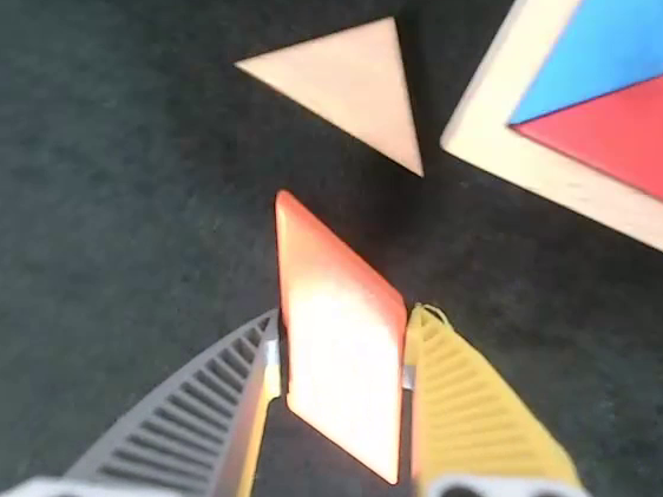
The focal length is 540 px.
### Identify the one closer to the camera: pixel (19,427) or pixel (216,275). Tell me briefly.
Comparing how far pixel (19,427) and pixel (216,275) are from the camera, the nearer is pixel (216,275).

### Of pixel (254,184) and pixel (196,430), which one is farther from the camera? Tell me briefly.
Of pixel (196,430) and pixel (254,184), the one farther from the camera is pixel (254,184).

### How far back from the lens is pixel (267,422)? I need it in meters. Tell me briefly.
The camera sees pixel (267,422) at a depth of 0.167 meters.

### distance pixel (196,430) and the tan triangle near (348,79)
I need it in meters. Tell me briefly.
The estimated distance from the tan triangle near (348,79) to pixel (196,430) is 0.078 meters.

